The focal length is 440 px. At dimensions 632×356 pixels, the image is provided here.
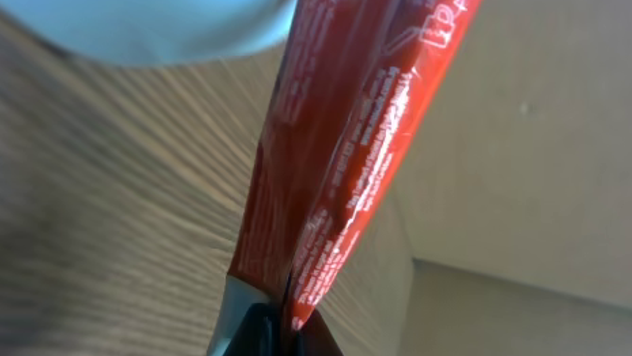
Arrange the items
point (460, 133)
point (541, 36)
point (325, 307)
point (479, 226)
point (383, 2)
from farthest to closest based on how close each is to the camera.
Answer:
point (479, 226) → point (460, 133) → point (325, 307) → point (541, 36) → point (383, 2)

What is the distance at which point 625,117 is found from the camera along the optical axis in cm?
30.7

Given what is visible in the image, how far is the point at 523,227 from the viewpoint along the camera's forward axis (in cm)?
50.6

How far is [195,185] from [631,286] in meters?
0.616

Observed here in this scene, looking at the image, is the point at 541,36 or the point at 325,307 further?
the point at 325,307

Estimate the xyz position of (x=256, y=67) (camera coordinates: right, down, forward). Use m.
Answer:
(-0.025, -0.045, 0.178)

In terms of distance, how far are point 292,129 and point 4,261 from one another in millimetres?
71

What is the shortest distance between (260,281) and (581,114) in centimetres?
30.7

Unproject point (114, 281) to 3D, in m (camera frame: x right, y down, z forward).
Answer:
(-0.058, 0.030, 0.125)

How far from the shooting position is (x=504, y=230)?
52.9 cm

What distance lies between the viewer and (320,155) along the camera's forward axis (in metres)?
0.081

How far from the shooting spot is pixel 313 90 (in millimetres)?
82

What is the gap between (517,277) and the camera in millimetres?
668

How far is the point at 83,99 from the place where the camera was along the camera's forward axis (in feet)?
0.347

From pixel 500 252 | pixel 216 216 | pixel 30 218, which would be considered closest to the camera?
pixel 30 218

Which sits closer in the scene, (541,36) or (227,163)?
(227,163)

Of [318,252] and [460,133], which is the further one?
[460,133]

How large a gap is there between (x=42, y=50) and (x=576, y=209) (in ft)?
1.541

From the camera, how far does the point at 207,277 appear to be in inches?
6.64

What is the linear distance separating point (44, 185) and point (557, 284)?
691 millimetres

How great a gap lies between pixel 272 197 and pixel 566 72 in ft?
0.877

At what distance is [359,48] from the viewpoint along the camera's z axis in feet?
0.247

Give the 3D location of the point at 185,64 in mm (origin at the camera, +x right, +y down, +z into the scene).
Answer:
(-42, -36, 138)
